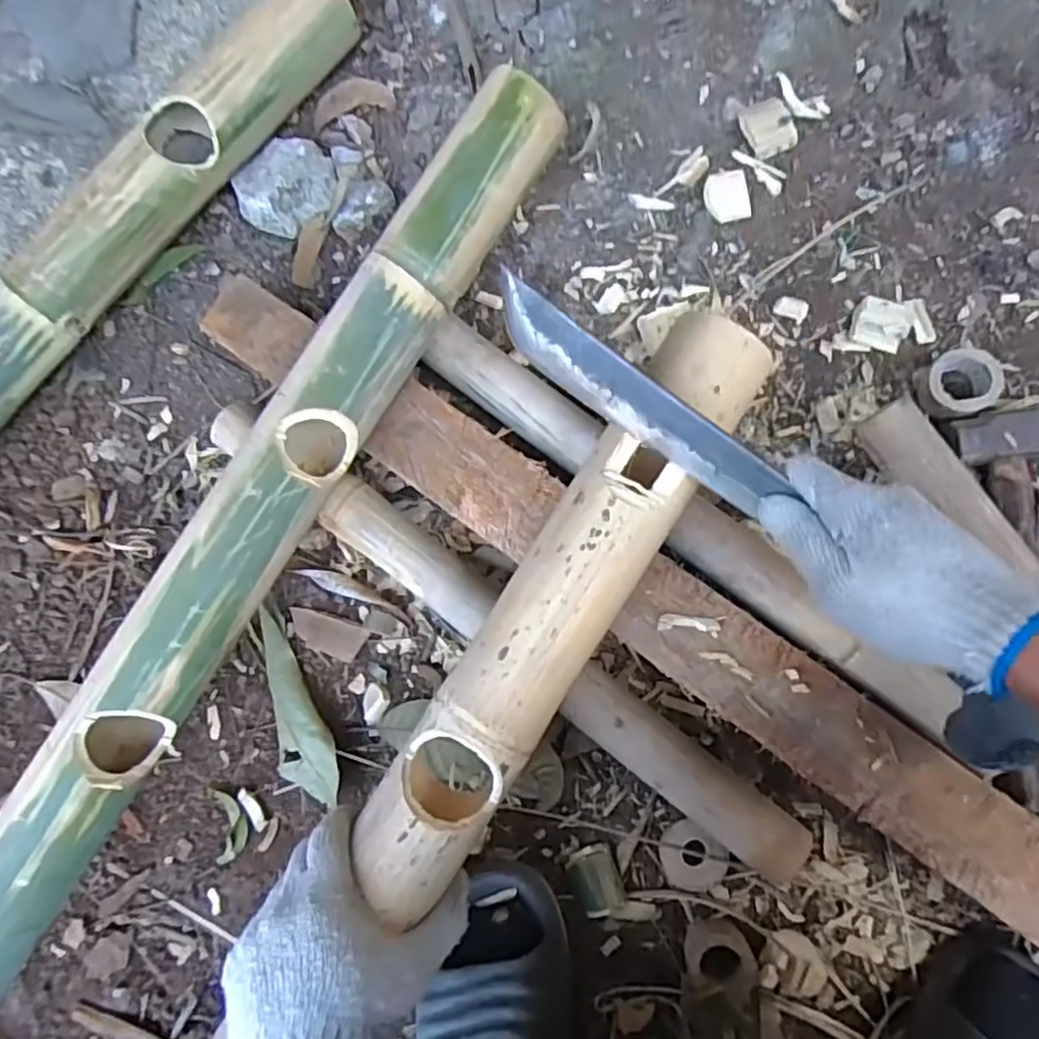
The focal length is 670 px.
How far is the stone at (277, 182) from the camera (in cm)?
57.4
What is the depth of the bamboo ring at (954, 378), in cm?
48.8
